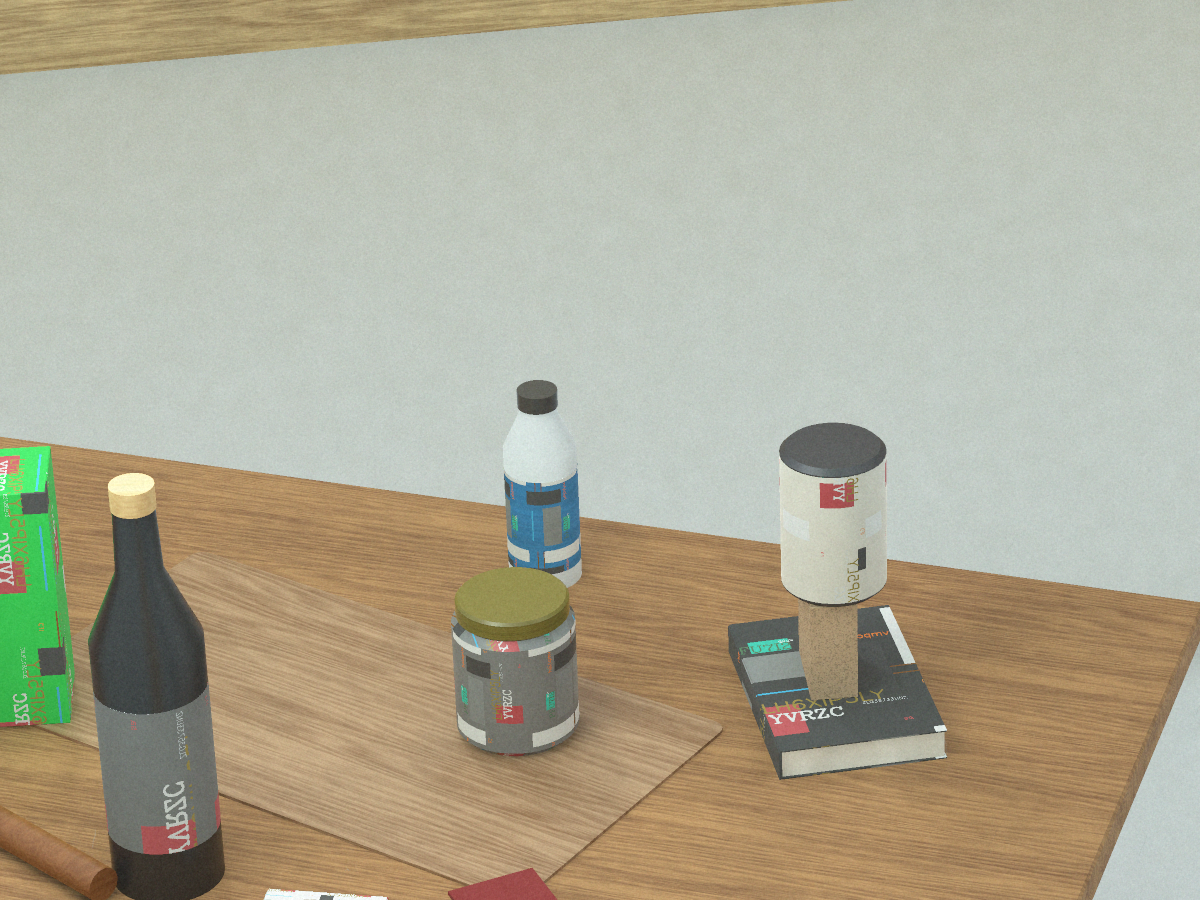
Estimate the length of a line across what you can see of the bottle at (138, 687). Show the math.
Actual span ≈ 7.4 cm
Opposite edges: (93, 692), (207, 681)
Span in pixels = √((207 - 93)² + (692 - 681)²) = 115 px
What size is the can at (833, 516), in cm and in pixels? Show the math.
Actual span ≈ 12.7 cm
Opposite edges: (833, 423), (833, 606)
Span in pixels = 606 - 423 = 183 px
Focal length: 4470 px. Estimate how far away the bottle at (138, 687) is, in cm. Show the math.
Depth = focal length × actual span / span in pixels = 4470 × 7.4 / 115 = 287.6 cm
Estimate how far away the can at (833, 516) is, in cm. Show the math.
Depth = focal length × actual span / span in pixels = 4470 × 12.7 / 183 = 310.2 cm
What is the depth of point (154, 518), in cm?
288.7
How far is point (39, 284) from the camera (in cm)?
533.8
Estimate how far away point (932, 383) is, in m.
5.04
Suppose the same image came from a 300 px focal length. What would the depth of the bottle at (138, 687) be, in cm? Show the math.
Depth = focal length × actual span / span in pixels = 300 × 7.4 / 115 = 19.3 cm
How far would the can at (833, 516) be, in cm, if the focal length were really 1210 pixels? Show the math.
Depth = focal length × actual span / span in pixels = 1210 × 12.7 / 183 = 84.0 cm
